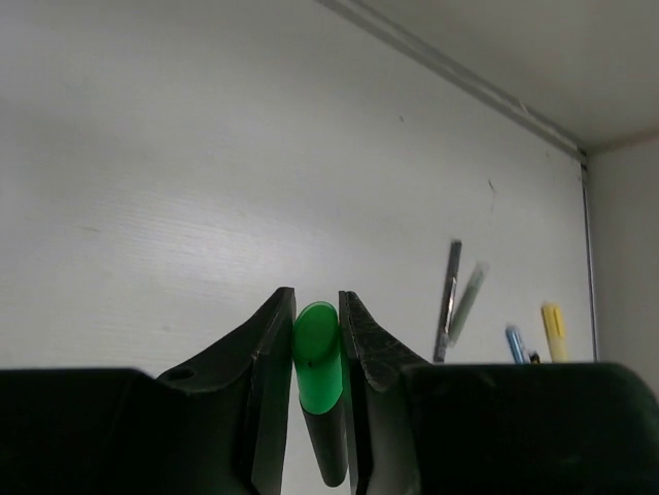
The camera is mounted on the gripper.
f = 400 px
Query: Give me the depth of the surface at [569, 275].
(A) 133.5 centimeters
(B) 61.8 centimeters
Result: (B)
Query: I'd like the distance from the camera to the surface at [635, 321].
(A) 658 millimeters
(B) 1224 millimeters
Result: (A)
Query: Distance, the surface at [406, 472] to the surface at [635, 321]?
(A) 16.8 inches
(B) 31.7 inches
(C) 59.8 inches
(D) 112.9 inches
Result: (B)
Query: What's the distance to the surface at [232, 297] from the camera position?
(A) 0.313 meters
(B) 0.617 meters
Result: (A)
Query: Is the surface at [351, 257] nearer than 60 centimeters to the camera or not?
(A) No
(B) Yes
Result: (B)
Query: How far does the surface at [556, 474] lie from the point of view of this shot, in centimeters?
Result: 2.9 centimeters
